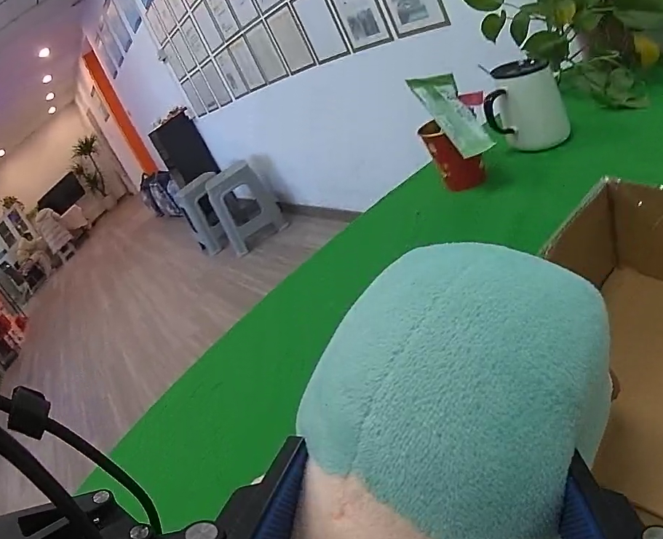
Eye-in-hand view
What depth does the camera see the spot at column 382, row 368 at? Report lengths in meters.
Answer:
Estimated at 0.104m.
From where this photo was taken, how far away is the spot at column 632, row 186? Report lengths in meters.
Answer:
The depth is 0.266m.
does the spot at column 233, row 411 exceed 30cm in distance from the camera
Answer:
yes
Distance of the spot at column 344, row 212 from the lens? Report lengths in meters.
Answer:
Looks like 2.401m.
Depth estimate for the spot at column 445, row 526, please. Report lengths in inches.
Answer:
It's roughly 3.3in from the lens.
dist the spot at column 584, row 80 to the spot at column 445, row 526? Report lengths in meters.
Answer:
About 0.816m.
